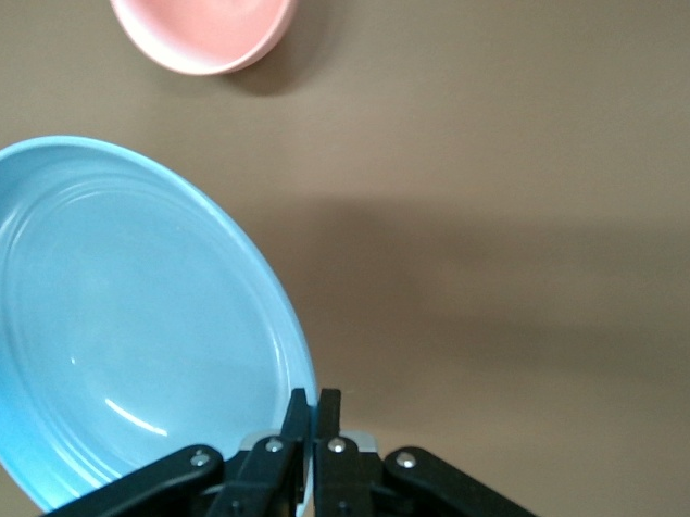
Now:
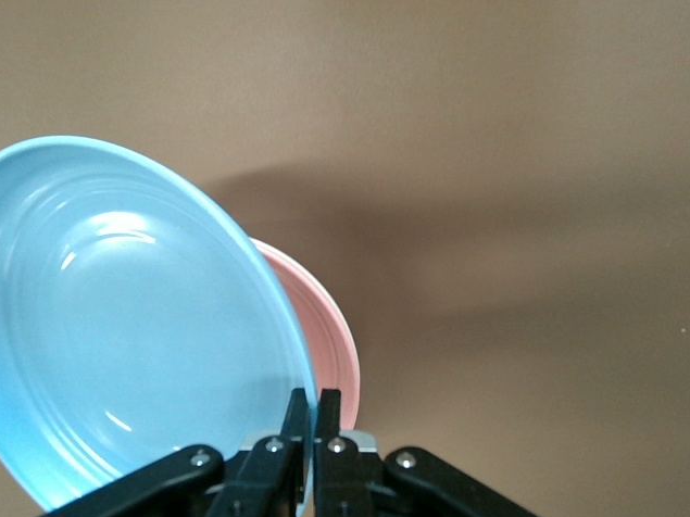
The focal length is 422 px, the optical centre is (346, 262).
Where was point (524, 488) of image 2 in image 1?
hidden
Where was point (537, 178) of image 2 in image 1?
hidden
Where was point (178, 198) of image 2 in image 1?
moved
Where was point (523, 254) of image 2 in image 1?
hidden
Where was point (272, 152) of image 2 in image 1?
hidden
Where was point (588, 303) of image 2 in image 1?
hidden
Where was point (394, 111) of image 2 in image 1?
hidden
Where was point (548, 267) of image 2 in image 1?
hidden
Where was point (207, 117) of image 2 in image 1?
hidden
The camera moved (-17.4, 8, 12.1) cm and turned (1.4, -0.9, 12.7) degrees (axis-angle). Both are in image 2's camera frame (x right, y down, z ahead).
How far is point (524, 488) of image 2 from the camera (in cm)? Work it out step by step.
In image 1: hidden, so can't triangulate
Depth by eye ≈ 30.6 cm
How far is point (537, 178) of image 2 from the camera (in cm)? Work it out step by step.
In image 1: hidden, so can't triangulate
Depth by eye ≈ 25.1 cm
